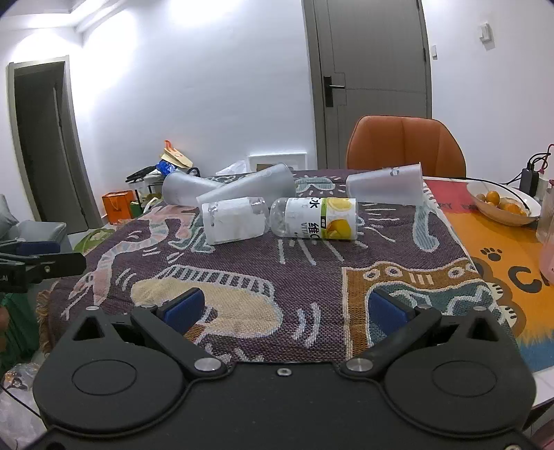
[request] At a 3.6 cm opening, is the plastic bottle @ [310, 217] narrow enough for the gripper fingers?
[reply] No
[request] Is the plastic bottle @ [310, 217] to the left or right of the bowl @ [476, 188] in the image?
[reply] left
